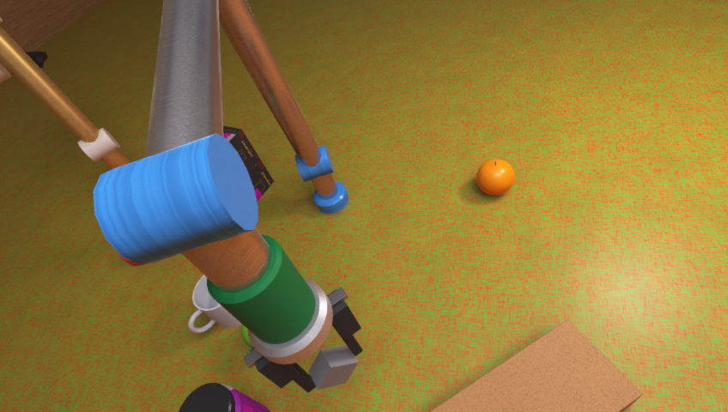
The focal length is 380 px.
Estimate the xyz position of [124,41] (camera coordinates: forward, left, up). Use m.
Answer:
(2.072, 1.317, 0.906)

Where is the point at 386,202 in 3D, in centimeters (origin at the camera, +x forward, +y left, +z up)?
(83.0, -5.0, 0.9)

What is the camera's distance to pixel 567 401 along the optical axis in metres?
0.468

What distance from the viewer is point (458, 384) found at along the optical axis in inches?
22.09

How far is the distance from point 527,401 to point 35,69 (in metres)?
1.136

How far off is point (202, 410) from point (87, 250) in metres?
0.722

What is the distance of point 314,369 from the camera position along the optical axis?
1.352 ft

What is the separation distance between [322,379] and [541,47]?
1061 millimetres

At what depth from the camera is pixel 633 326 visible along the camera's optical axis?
55.2cm

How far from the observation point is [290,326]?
0.954ft

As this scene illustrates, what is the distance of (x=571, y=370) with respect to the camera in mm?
488

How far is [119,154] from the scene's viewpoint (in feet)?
3.275

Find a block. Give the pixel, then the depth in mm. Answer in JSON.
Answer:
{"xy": [332, 366], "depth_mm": 395}

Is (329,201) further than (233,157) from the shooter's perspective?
Yes

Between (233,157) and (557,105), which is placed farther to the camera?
(557,105)

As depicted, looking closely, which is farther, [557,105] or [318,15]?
[318,15]

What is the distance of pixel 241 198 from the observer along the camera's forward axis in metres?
0.220

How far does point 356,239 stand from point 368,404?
1.037 feet
